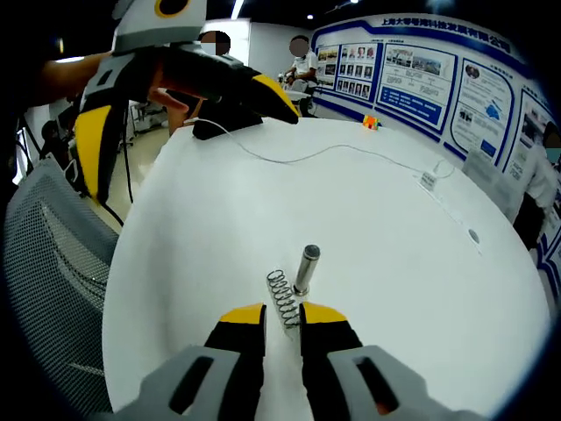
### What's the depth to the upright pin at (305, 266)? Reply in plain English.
Estimated at 4.8 inches.

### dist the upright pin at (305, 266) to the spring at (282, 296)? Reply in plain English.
It comes to 1.8 inches.

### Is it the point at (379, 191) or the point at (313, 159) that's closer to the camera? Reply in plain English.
That's the point at (379, 191).

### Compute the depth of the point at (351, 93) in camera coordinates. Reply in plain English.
The depth is 100.0 inches.

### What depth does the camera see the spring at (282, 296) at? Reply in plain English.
Its depth is about 5.8 inches.

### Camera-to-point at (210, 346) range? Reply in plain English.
2.4 inches.

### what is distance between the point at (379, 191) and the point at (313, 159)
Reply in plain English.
It's about 5.7 inches.

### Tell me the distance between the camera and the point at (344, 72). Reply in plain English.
I'd say 97.7 inches.

